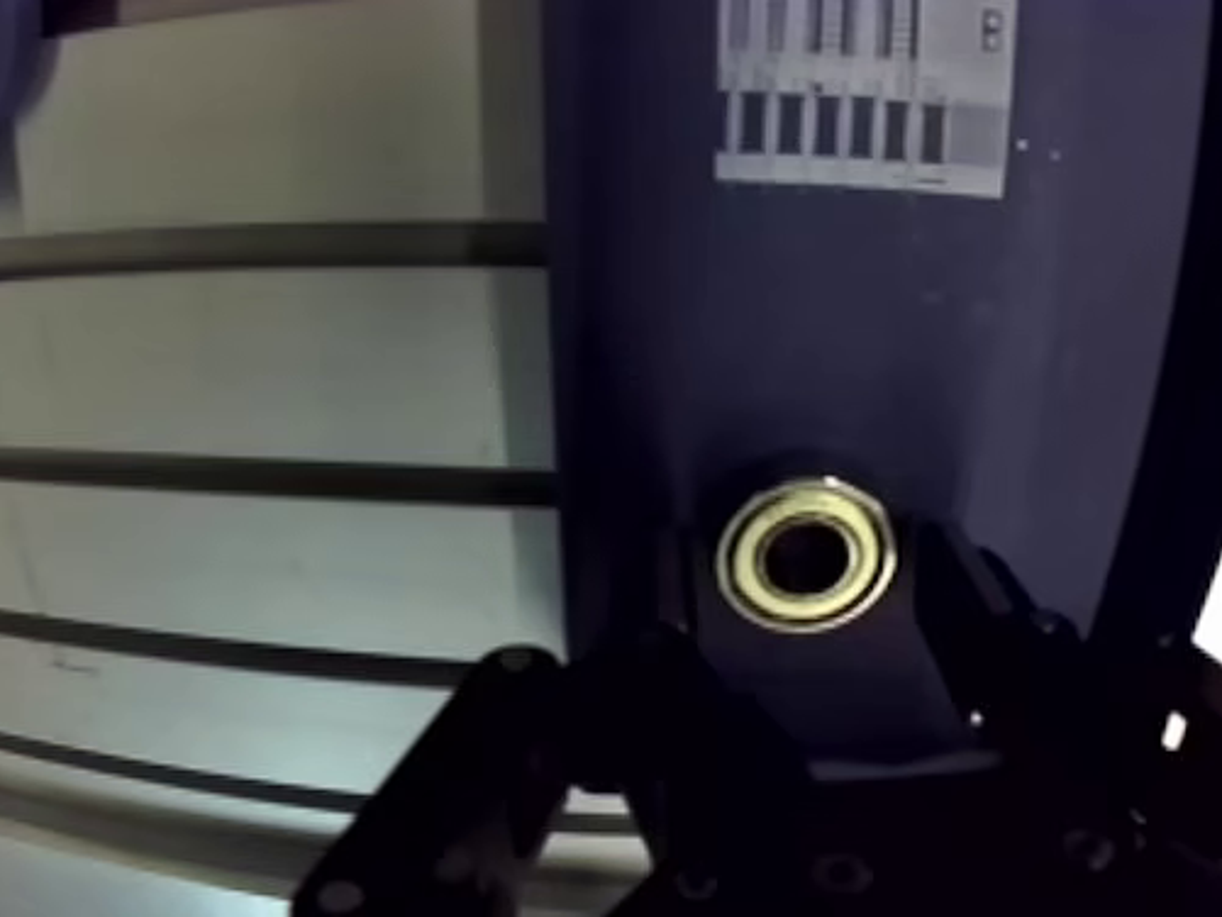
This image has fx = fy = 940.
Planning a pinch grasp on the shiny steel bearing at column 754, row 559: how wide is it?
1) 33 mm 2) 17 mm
1) 33 mm
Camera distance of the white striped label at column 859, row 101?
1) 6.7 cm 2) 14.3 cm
2) 14.3 cm
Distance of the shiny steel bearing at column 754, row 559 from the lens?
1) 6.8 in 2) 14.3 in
1) 6.8 in
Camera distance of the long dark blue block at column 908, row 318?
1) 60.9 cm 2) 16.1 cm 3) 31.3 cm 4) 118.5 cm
2) 16.1 cm
